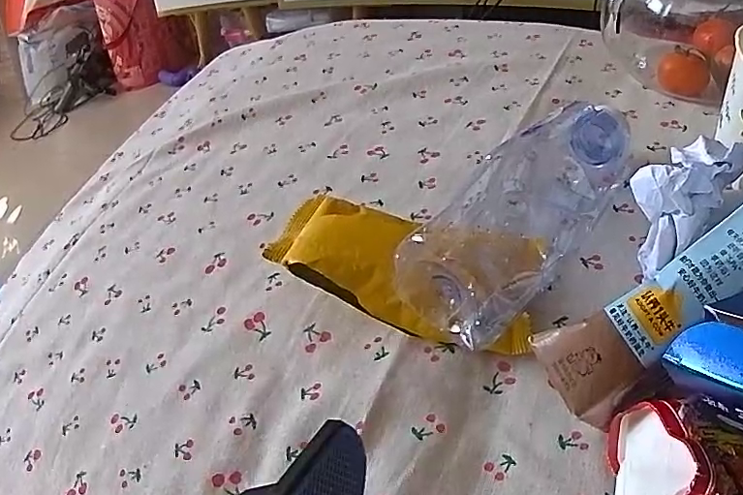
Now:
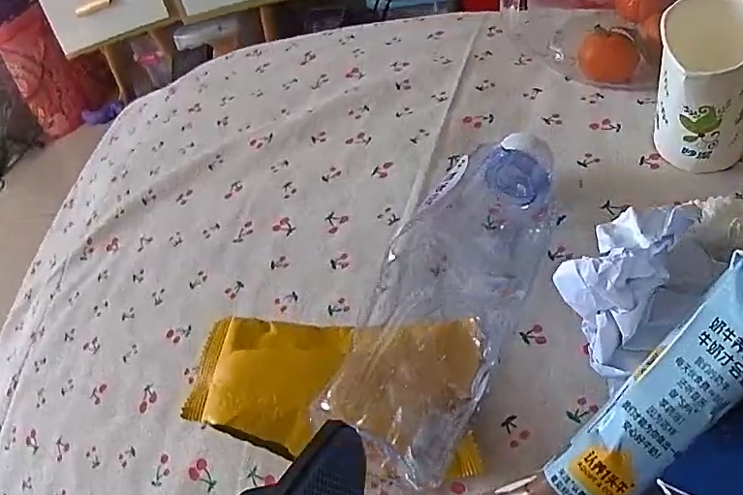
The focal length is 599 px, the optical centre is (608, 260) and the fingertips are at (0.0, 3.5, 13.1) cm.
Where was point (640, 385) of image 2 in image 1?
[696, 246]
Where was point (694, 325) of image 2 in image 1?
out of view
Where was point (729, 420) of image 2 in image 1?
out of view
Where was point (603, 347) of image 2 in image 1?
[660, 252]
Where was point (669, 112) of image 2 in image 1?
[733, 110]
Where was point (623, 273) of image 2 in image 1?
[688, 183]
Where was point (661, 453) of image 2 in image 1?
[707, 300]
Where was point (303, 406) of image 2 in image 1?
[384, 262]
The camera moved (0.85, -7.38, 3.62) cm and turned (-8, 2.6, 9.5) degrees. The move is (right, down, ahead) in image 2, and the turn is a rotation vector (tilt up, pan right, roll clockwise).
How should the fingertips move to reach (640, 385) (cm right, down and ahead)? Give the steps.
In image 1: (696, 246)
Lens distortion: small
Without the rotation = (696, 246) rotated by (8, -2.6, -9.5) degrees = (659, 150)
Shift in y = 150 - 385 = -235 px
Pixels from centre = 150 - 260 = -110 px
Depth = (focal length * move down - pixels from centre * move ahead) / shift = (599 * (-7.38) - (-110) * 3.62) / (-235) = (-4420.62 - (-398.2)) / (-235) = -4022.42 / (-235) = 17.1 cm
Right of the camera = (x - centre x) * depth / focal length = (640 - 608) * 17.1 / 599 = 0.9 cm
Down from the camera = (y - centre y) * depth / focal length = (385 - 260) * 17.1 / 599 = 3.6 cm
Offset = (right, down, depth) - fingertips = (0.9, 3.6, 17.1) - (0.0, 3.5, 13.1) = (0.9, 0.1, 4.0) cm
If I closed now, would that point be between the fingertips? no
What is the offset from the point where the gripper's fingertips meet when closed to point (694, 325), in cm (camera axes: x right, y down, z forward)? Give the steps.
In image 1: out of view, so can't triangulate
Depth by eye ≈ 17.3 cm
Right of the camera = (x - centre x) * depth / focal length = (694 - 608) * 17.3 / 599 = 2.5 cm
Down from the camera = (y - centre y) * depth / focal length = (325 - 260) * 17.3 / 599 = 1.9 cm
Offset = (right, down, depth) - fingertips = (2.5, 1.9, 17.3) - (0.0, 3.5, 13.1) = (2.5, -1.6, 4.2) cm
If I closed now, would that point be between the fingertips? no
